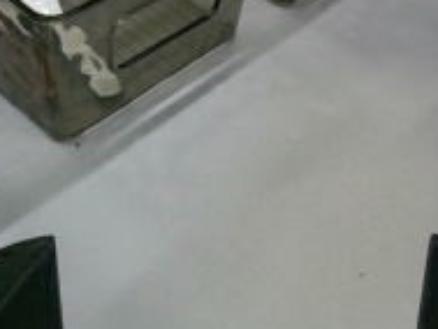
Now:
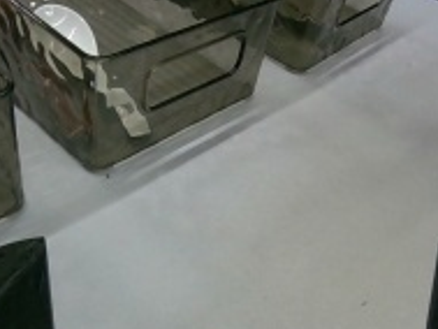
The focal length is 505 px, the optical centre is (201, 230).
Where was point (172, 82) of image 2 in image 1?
[144, 25]
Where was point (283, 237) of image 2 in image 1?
[274, 204]
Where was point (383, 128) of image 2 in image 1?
[379, 67]
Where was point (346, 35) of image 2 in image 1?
out of view
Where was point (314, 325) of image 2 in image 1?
[309, 303]
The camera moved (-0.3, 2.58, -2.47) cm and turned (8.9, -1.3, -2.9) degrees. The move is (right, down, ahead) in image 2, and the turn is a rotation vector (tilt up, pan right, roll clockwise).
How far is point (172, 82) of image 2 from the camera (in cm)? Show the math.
Same point in image 1: (144, 25)
Lens distortion: small
With the camera's turn undone = (144, 25) rotated by (-8.9, 1.3, 2.9) degrees = (166, 110)
Shift in y = 110 - 82 = 28 px
Pixels from centre = 110 - 230 = -120 px
Depth = (focal length * move down - pixels from centre * move ahead) / shift = (505 * 2.58 - (-120) * (-2.47)) / 28 = (1302.9 - 296.4) / 28 = 1006.5 / 28 = 35.9 cm
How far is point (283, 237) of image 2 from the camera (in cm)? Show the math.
Same point in image 1: (274, 204)
Lens distortion: small
With the camera's turn undone = (274, 204) rotated by (-8.9, 1.3, 2.9) degrees = (285, 287)
Shift in y = 287 - 237 = 50 px
Pixels from centre = 287 - 230 = 57 px
Depth = (focal length * move down - pixels from centre * move ahead) / shift = (505 * 2.58 - 57 * (-2.47)) / 50 = (1302.9 - (-140.79)) / 50 = 1443.69 / 50 = 28.9 cm
